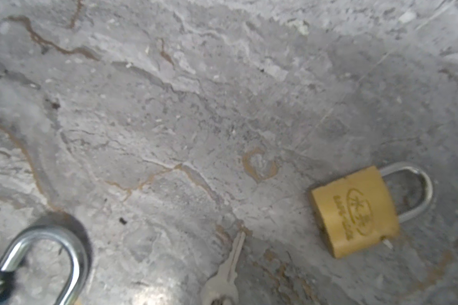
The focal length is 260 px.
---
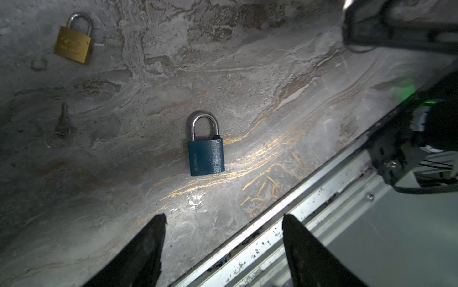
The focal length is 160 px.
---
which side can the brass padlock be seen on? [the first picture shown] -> right
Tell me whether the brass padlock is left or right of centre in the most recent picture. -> left
